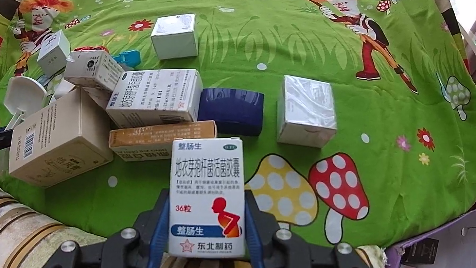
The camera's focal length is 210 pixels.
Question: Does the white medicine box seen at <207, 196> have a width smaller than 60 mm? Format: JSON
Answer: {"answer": true}

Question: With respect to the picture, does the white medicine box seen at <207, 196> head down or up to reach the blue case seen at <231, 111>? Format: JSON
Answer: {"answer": "up"}

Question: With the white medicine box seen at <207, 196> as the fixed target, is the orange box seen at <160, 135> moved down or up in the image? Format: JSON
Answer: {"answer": "down"}

